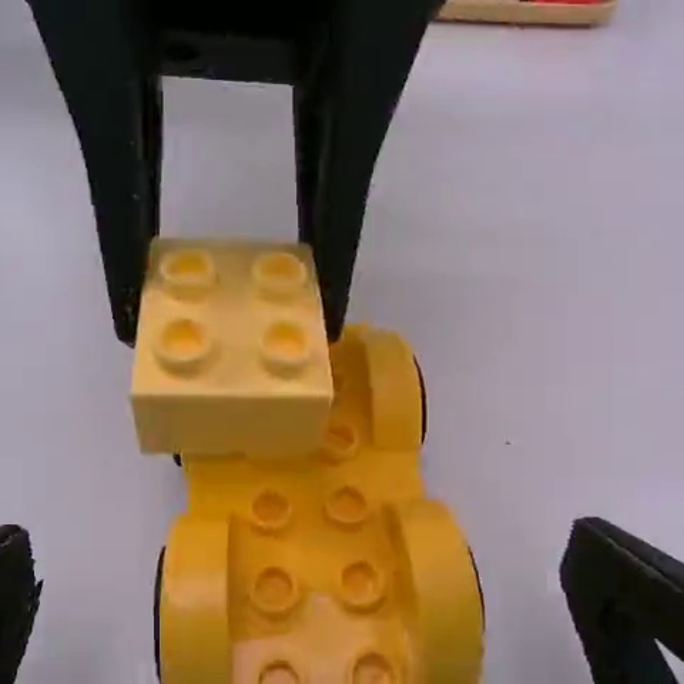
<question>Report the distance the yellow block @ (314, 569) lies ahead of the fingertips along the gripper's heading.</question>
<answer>About 0.5 centimeters, forward only.</answer>
